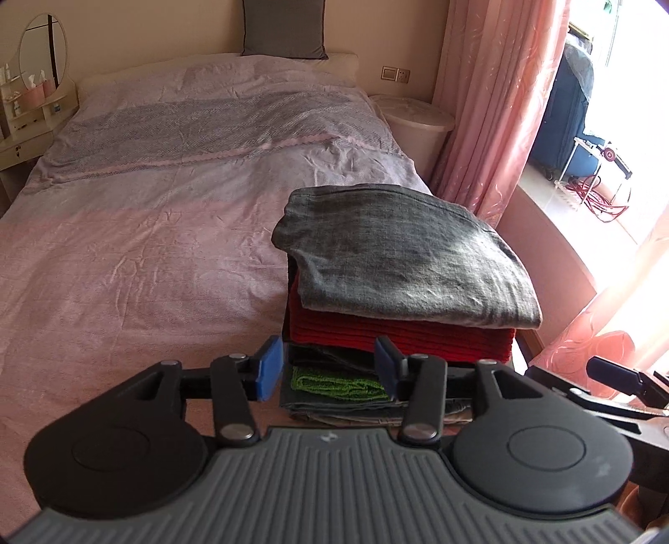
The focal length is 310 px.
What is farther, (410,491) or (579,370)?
(579,370)

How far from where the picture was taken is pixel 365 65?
5.432 ft

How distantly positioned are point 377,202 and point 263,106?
93.9 cm

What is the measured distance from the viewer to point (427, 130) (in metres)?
1.539

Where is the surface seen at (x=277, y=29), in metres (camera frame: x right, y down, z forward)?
(-0.270, -1.260, 1.271)

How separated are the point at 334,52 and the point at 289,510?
195.4 cm

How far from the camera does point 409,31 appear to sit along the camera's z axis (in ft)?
4.965

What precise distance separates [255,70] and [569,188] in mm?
1672

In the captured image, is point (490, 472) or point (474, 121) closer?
point (490, 472)

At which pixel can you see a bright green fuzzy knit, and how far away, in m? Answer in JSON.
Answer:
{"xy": [339, 385], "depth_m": 0.334}

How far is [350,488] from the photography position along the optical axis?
0.152ft

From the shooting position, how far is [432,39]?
5.162 ft

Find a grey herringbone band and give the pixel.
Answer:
[209,126]

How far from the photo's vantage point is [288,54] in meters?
1.361

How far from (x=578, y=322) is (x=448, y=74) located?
164.9 centimetres

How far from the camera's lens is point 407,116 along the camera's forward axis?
1573 millimetres

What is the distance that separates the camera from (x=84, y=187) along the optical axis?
71.4cm

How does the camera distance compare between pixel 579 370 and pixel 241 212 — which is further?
pixel 579 370

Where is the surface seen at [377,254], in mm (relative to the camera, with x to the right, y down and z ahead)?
(49, -16, 314)
